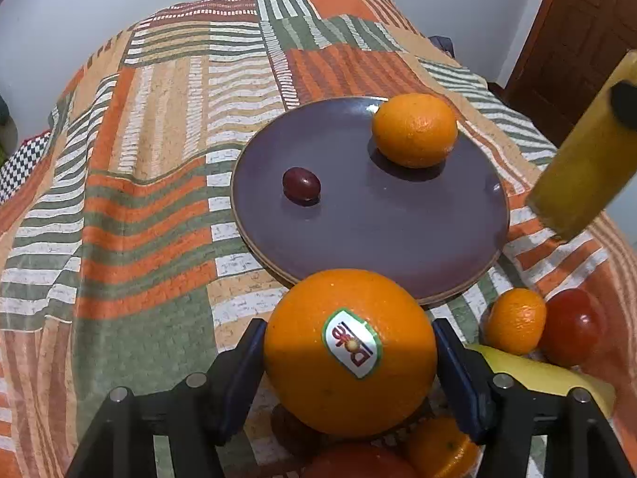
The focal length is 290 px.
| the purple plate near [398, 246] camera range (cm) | 18 |
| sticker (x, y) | [349, 352] |
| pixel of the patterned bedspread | [116, 228] |
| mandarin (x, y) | [515, 322] |
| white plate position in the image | white plate not found |
